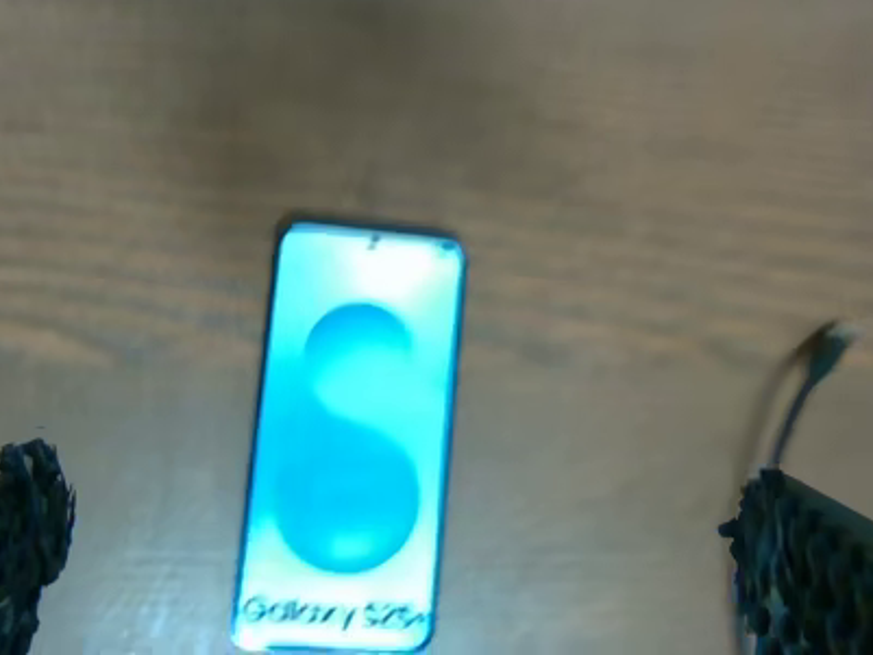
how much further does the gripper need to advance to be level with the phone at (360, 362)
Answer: 15.6 cm.
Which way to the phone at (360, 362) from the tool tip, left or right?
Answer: Left.
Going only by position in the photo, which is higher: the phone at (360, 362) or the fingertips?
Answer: The phone at (360, 362).
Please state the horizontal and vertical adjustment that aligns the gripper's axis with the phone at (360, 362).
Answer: Left by 1.5 cm / down by 8.1 cm.
